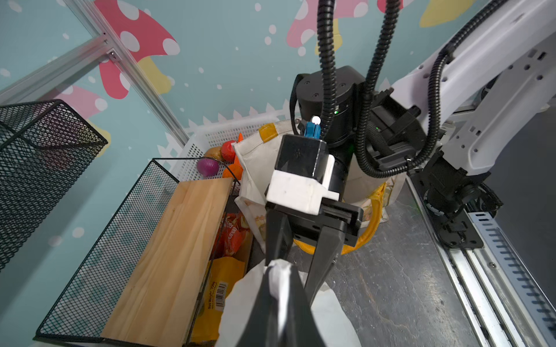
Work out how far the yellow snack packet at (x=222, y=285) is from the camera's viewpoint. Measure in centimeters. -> Around 37.9 centimeters.
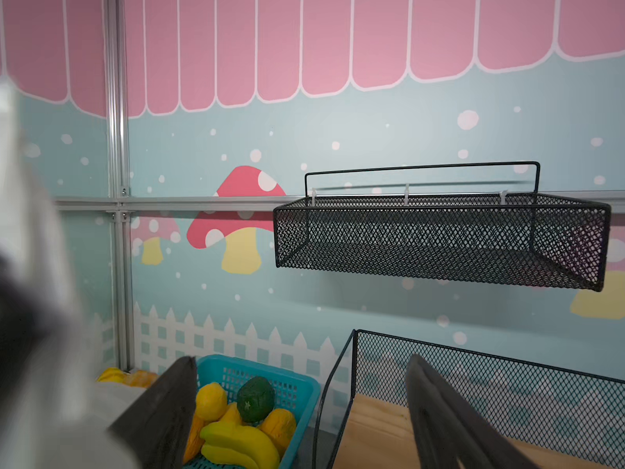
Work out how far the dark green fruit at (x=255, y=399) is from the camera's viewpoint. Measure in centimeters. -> Around 46.9 centimeters.
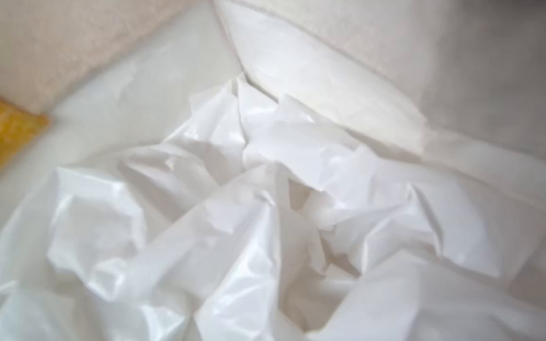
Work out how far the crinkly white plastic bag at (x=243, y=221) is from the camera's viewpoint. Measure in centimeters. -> Around 7.8 centimeters.
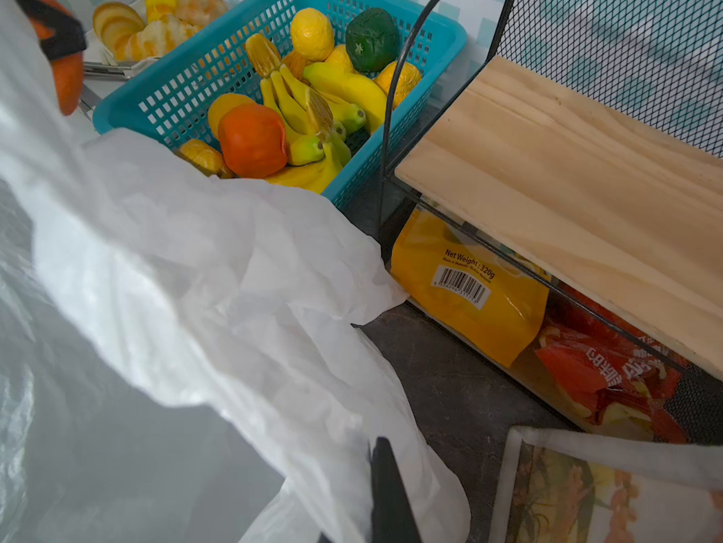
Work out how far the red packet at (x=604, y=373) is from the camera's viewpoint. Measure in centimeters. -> Around 21.2 centimeters.
